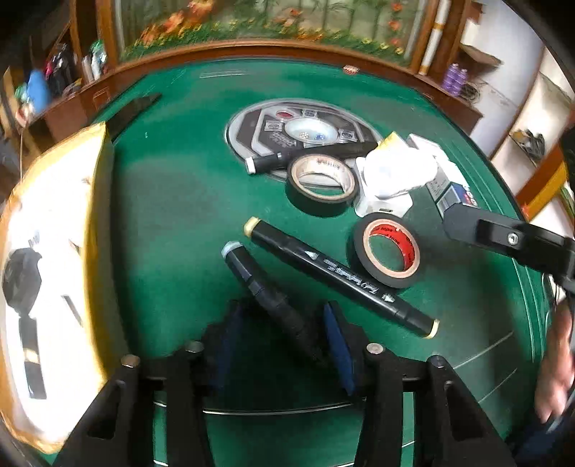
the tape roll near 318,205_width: 2.2 inches
